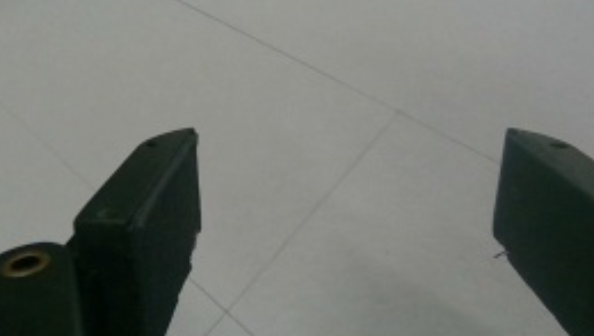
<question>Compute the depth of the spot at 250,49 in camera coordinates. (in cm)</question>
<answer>Around 21.5 cm</answer>
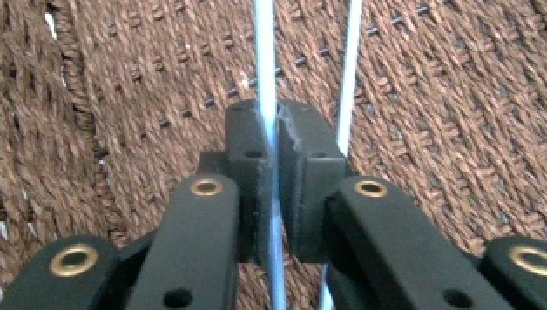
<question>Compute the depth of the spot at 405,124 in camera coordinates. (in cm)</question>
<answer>Around 16.7 cm</answer>
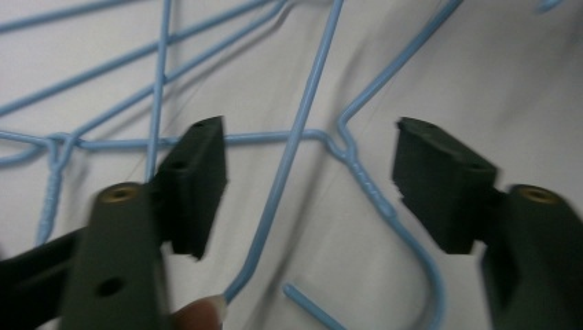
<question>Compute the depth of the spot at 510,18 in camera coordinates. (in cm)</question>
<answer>Around 16.5 cm</answer>
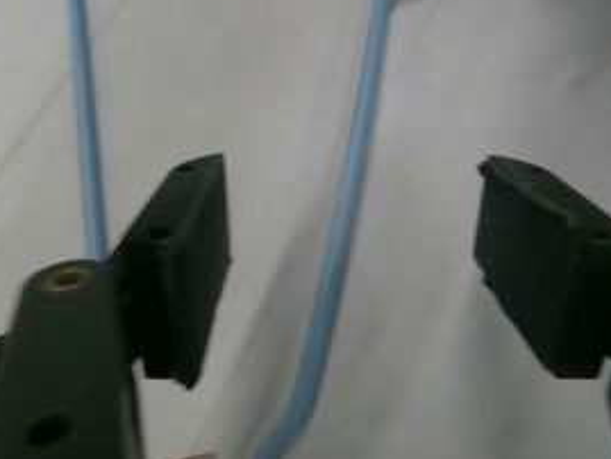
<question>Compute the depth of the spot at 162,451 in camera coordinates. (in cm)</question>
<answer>Around 12.3 cm</answer>
